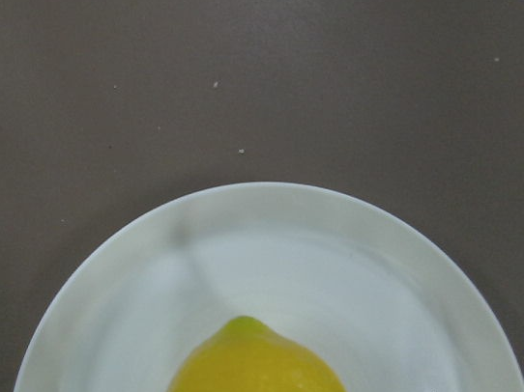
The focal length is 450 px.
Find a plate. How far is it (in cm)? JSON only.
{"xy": [99, 297], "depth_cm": 17.5}
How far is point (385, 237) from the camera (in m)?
0.18
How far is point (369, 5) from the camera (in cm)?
21.3
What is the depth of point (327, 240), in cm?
18.4
